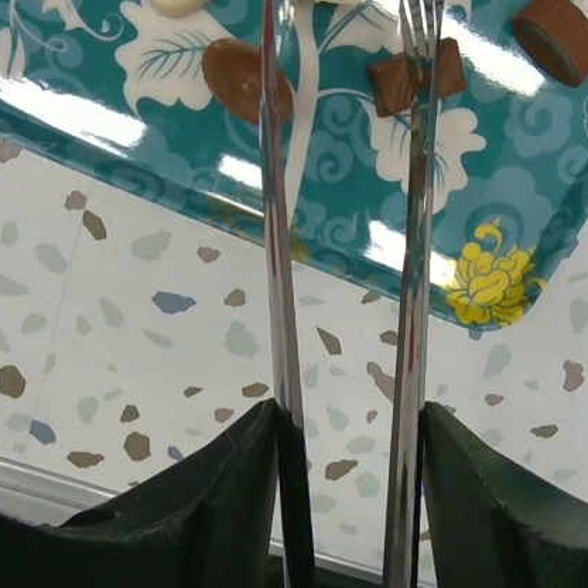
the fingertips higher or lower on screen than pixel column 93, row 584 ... higher
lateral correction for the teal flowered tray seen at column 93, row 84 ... left: 10.3 cm
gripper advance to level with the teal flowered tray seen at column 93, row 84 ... 14.0 cm
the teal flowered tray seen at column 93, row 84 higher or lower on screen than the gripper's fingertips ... higher
